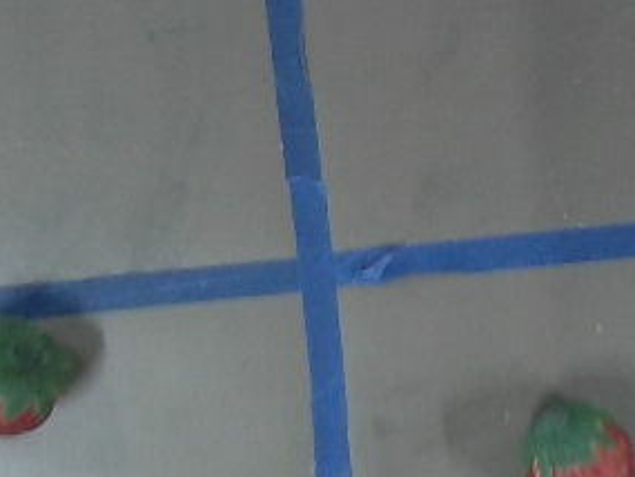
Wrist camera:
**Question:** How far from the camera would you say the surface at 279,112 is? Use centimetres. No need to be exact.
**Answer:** 29 cm

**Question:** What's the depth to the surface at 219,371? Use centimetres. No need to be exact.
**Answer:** 30 cm

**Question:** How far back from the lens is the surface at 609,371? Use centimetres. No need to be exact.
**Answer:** 29 cm

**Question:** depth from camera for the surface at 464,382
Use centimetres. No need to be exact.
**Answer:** 30 cm

